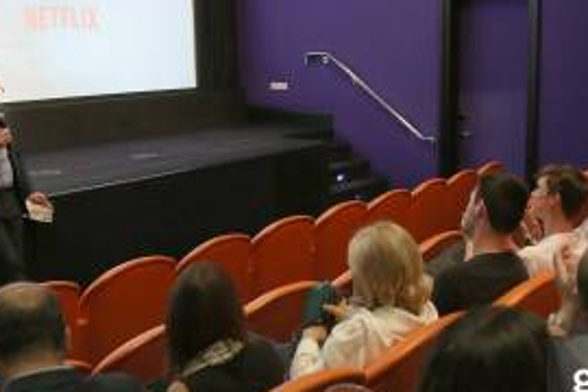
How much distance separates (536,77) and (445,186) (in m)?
2.49

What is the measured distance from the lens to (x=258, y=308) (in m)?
2.95

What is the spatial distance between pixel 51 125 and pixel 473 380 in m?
6.76

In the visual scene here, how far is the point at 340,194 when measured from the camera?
828 cm

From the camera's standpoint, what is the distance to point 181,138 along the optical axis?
8.32 metres

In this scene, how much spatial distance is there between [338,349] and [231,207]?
4.42m

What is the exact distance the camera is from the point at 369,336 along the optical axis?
234 centimetres

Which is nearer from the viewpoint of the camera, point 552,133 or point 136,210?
point 136,210

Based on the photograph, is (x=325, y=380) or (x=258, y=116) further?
(x=258, y=116)

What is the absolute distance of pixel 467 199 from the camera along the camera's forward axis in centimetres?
608

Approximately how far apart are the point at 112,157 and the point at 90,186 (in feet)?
4.80

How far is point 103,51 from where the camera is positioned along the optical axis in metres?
7.86

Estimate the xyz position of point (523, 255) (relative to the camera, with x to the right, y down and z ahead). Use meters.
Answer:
(0.84, 0.22, 3.14)

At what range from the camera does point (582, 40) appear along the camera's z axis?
7568mm

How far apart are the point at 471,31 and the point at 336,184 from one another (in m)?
1.91

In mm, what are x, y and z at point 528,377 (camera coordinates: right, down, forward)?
(312, 243, 1140)

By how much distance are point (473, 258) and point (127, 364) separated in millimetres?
1127

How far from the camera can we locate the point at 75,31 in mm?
7594

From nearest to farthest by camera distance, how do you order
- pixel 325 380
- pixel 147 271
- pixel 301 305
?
pixel 325 380, pixel 301 305, pixel 147 271

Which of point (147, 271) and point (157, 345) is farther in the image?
point (147, 271)

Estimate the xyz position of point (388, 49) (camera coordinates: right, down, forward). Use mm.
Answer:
(926, -1419, 8614)

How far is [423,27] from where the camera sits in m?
8.40

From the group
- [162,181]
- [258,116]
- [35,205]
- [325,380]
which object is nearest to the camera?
[325,380]
